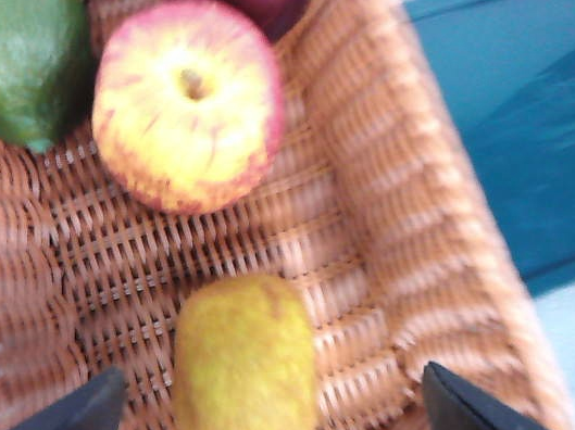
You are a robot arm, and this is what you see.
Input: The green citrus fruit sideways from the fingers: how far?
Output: left by 9.6 centimetres
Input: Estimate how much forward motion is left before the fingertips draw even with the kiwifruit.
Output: approximately 3.5 centimetres
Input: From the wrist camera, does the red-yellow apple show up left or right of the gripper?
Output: left
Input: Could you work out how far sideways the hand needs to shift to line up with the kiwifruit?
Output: left by 1.1 centimetres
